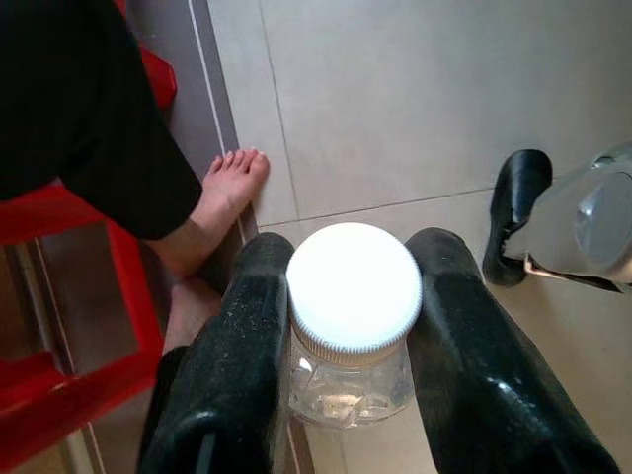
1. Please tell me the depth of the spot at pixel [393, 302] as seen from the camera. Round it. Don't use digits.
three inches
2. Of the spot at pixel [292, 160] and the spot at pixel [366, 395], which lies nearer to the camera?
the spot at pixel [366, 395]
3. Report the point-to-point distance between the spot at pixel [236, 174] and the spot at pixel [459, 174]. Round it. Don't use digits.
fourteen inches
4. 51 inches: is the spot at pixel [236, 174] farther than that from the camera?
no
5. Please tell me the depth of the spot at pixel [240, 49] as seen from the camera. Round it. Don't use digits.
twenty-six inches
